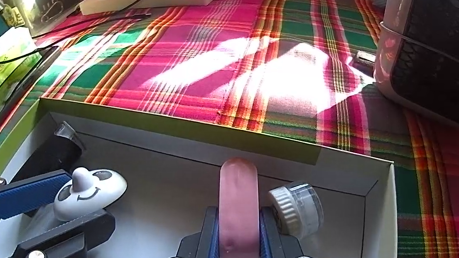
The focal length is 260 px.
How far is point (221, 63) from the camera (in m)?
0.215
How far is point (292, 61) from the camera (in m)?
0.214
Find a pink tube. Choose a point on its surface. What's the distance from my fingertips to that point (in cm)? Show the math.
Where the fingertips would meet: pixel (238, 220), depth ~ 12.9 cm
Pink tube: pixel (239, 204), depth ~ 11.0 cm
Ahead = object depth - fingertip depth = 11.0 - 12.9 = -1.9 cm
Right of the fingertips ~ 0.0 cm
Down from the fingertips ~ -1.3 cm
Distance = sqrt(ahead**2 + right**2 + down**2) = sqrt((-1.9)**2 + 0.0**2 + (-1.3)**2) = 2.3 cm
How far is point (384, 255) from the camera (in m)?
0.086
